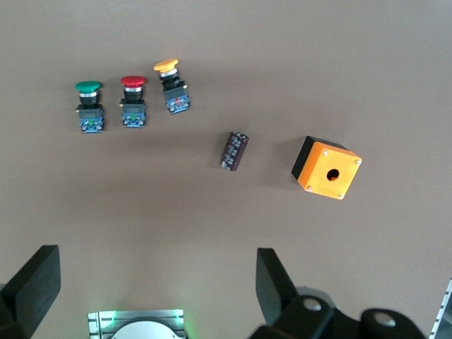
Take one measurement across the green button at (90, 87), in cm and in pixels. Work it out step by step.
Real span ≈ 3.8 cm
Edges: (75, 87), (100, 87)
Span in pixels = 100 - 75 = 25 px
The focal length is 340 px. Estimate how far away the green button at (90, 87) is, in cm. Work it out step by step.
Depth = focal length × real span / span in pixels = 340 × 3.8 / 25 = 51.7 cm
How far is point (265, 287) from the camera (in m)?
0.13
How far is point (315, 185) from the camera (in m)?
0.54
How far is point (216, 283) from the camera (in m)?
0.68
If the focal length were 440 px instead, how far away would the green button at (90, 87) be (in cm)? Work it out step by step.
Depth = focal length × real span / span in pixels = 440 × 3.8 / 25 = 66.9 cm
